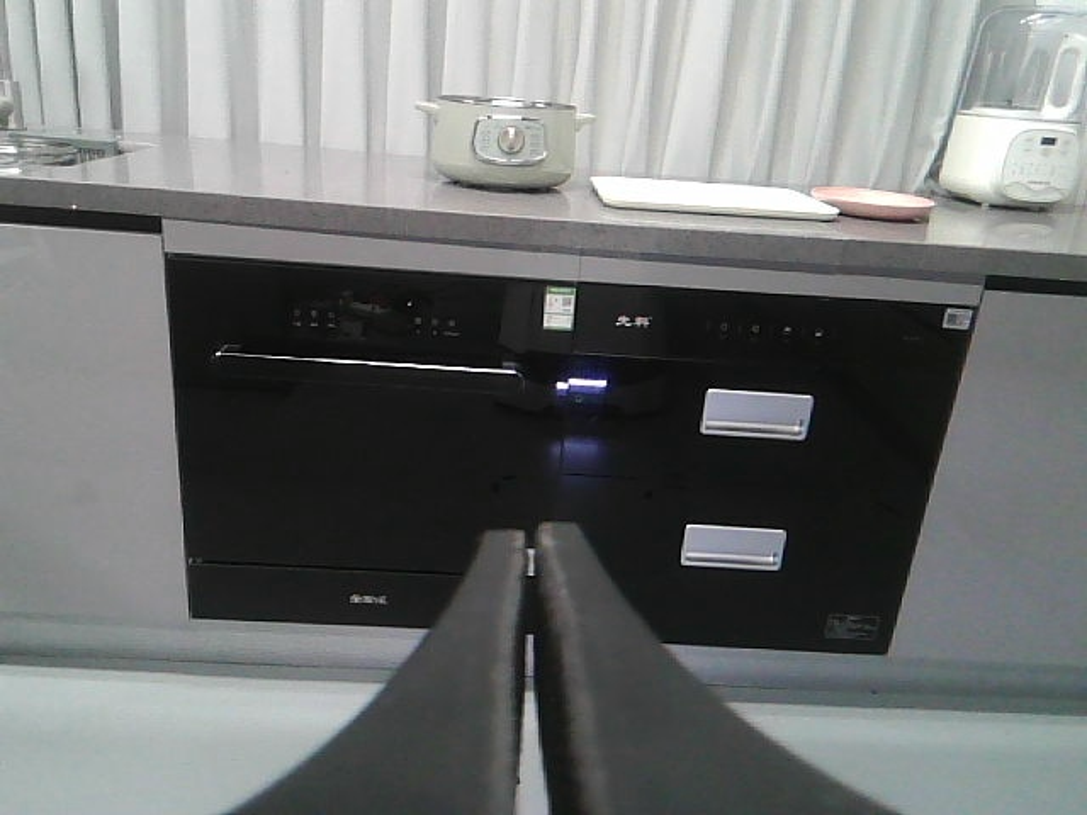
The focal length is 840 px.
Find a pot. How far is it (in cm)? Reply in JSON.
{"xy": [493, 143], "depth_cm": 131.0}
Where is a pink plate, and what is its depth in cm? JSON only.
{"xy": [861, 199], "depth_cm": 146.1}
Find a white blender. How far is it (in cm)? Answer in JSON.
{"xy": [1013, 143], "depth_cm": 154.7}
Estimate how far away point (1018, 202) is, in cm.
158.9
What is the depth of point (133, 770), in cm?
123.4
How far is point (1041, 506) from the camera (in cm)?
134.3
